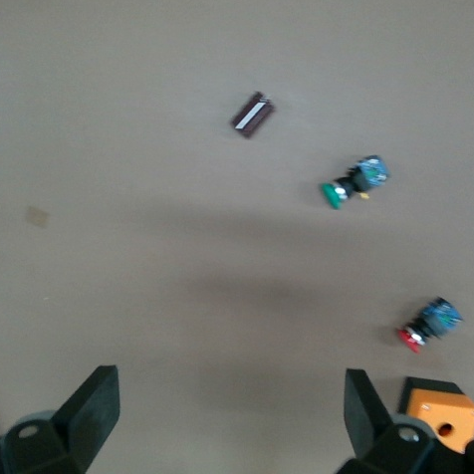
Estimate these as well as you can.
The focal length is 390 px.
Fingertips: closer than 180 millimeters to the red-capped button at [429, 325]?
nope
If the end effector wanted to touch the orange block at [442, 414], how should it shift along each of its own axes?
251 millimeters right, then 210 millimeters down, then 309 millimeters forward
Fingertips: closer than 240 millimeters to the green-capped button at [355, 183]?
nope
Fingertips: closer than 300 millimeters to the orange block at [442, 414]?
nope
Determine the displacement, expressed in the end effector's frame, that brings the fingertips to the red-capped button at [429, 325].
239 millimeters right, then 98 millimeters down, then 335 millimeters forward
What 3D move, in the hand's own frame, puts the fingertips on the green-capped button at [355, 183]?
132 millimeters right, then 88 millimeters up, then 323 millimeters forward
